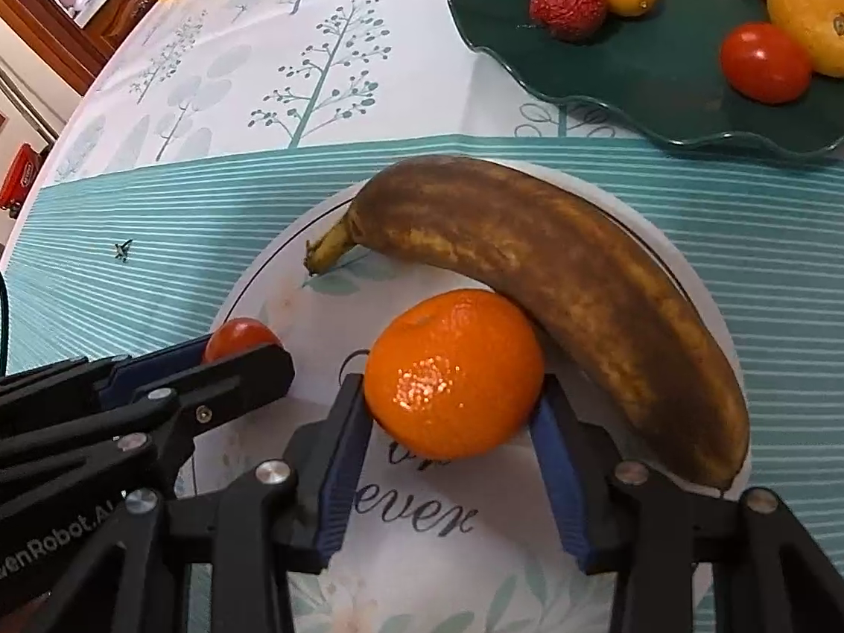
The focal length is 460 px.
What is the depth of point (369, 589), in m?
0.115
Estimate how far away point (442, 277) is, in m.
0.154
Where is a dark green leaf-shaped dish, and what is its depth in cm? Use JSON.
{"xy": [635, 82], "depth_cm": 15.5}
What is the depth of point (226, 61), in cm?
28.1
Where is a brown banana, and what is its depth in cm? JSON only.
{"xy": [561, 297], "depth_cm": 10.8}
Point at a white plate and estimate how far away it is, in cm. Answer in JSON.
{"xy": [374, 586], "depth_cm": 11.5}
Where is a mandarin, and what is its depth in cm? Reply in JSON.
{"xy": [456, 372], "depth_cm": 9.9}
